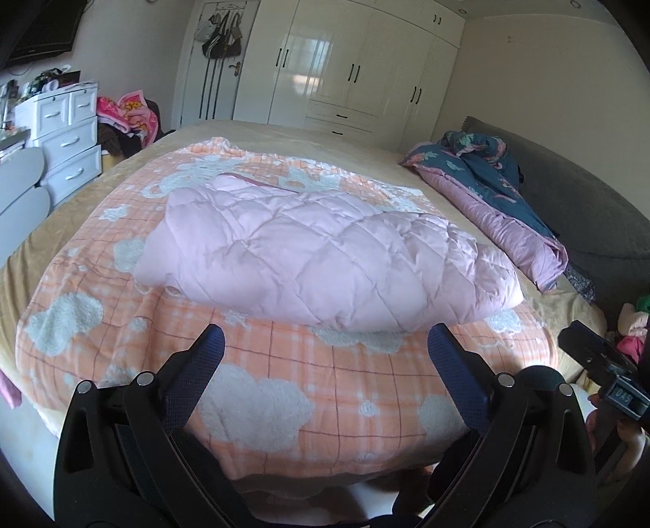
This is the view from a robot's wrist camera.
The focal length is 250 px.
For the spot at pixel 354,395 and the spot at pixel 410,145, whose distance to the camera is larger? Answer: spot at pixel 410,145
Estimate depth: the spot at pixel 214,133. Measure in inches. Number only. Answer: 41.9
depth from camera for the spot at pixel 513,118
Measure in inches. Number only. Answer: 58.8
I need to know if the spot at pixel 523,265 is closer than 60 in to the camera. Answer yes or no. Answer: Yes
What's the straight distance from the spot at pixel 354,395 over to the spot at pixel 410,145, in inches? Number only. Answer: 123.7
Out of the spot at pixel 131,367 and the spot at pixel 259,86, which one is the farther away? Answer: spot at pixel 259,86
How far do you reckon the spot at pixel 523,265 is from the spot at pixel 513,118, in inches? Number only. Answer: 72.4
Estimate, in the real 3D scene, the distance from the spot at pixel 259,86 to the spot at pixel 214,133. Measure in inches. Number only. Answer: 63.4
